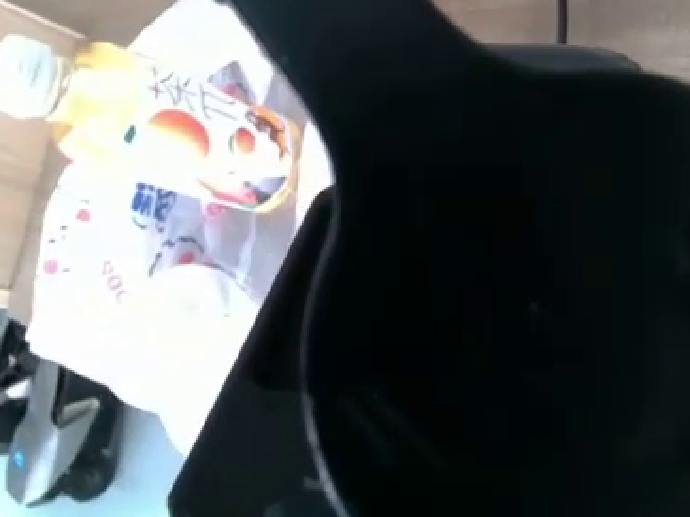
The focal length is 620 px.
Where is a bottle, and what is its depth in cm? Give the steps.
Location: (147, 123)
Opposite edges: (125, 174), (161, 66)
Apparent size = sqrt((161 - 125)**2 + (174 - 66)**2) = 114 px
Actual size ~ 6.4 cm
Depth = focal length * actual size / apparent size = 620 * 6.4 / 114 = 34.8 cm
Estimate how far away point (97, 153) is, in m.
0.341
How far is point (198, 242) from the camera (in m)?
0.465
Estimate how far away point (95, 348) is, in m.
0.380
